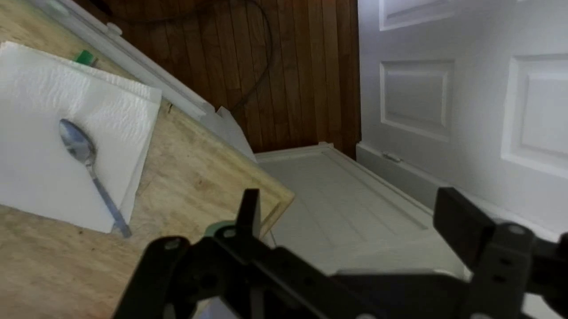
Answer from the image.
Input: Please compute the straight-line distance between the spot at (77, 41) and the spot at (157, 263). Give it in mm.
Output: 324 mm
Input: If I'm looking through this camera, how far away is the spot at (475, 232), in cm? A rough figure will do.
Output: 13 cm
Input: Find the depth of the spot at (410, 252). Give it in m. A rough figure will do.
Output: 0.59 m
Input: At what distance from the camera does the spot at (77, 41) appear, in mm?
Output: 327 mm
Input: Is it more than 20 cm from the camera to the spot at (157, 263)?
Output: no
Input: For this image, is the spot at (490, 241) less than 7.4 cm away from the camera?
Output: no
